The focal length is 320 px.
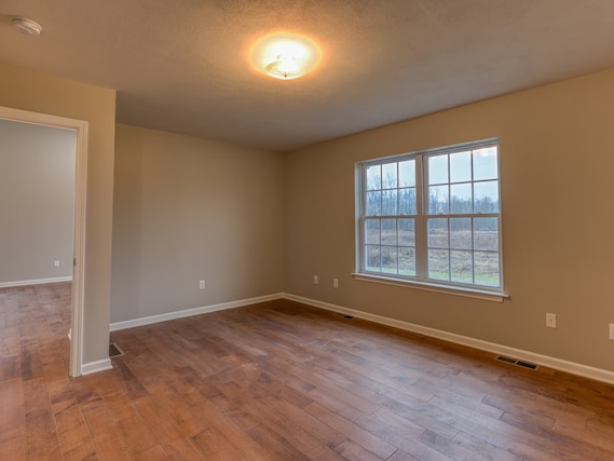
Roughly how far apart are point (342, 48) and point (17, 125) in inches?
284

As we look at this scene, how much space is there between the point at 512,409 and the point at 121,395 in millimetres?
2733

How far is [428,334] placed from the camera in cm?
354

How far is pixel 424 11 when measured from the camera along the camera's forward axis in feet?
5.97

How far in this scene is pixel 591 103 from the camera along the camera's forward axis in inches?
99.0

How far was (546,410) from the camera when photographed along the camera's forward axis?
2.08 meters

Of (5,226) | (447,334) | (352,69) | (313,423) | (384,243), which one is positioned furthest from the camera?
(5,226)

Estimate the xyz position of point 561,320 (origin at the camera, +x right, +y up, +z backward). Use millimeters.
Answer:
(2176, -764, -2675)

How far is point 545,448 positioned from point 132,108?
4.32m

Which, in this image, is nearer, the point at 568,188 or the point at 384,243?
the point at 568,188

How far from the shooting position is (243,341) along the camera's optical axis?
345 centimetres

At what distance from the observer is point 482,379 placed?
2.53 m

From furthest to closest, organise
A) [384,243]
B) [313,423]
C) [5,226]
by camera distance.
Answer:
1. [5,226]
2. [384,243]
3. [313,423]

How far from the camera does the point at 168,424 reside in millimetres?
2029

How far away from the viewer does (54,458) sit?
5.73 feet

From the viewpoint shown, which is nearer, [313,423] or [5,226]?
[313,423]

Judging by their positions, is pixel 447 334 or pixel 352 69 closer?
pixel 352 69

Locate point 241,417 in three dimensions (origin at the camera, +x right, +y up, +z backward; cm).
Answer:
(-42, -121, -210)

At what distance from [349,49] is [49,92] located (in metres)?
2.41

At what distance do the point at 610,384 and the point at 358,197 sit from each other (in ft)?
10.0

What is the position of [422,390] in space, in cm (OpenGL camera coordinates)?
(87, -120, -239)

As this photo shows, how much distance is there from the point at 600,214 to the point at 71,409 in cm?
414

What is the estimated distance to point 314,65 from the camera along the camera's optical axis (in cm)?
245
